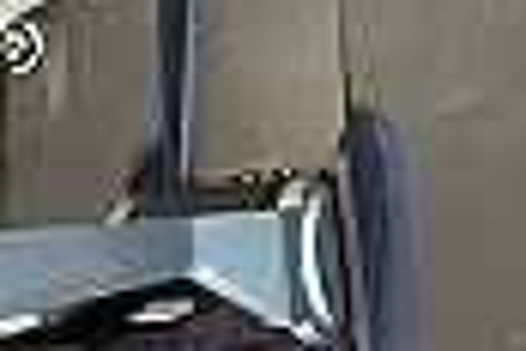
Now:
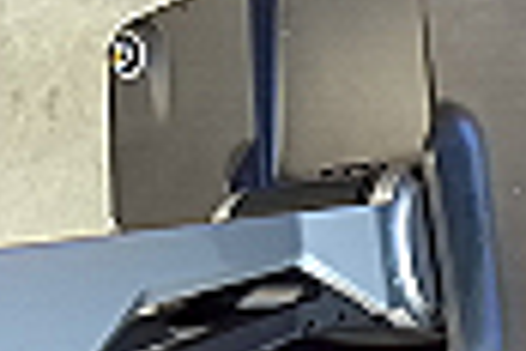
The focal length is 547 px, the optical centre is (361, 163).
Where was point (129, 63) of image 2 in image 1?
[22, 55]
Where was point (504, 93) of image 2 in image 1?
[419, 99]
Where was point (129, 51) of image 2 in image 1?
[22, 42]
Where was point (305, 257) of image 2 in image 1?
[197, 267]
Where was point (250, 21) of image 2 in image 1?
[159, 15]
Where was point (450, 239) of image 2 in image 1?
[361, 248]
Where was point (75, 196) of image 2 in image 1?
out of view
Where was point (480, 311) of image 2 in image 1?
[391, 323]
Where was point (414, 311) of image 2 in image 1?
[320, 324]
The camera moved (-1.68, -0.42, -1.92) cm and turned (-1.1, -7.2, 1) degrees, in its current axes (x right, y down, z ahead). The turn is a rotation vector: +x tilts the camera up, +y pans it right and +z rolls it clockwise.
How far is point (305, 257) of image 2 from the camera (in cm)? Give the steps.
In image 1: (197, 267)
Lens distortion: small
Corrected for the turn = (197, 267) rotated by (1.1, 7.2, -1) degrees = (272, 255)
Disparity in x = 272 - 305 = -33 px
Pixels from centre = 272 - 361 = -89 px
Depth = (focal length * move right - pixels from centre * move ahead) / disparity = (547 * (-1.68) - (-89) * (-1.92)) / (-33) = (-918.96 - 170.88) / (-33) = -1089.84 / (-33) = 33.0 cm
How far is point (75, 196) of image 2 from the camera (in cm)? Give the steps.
In image 1: out of view, so can't triangulate
Depth by eye ≈ 110.9 cm
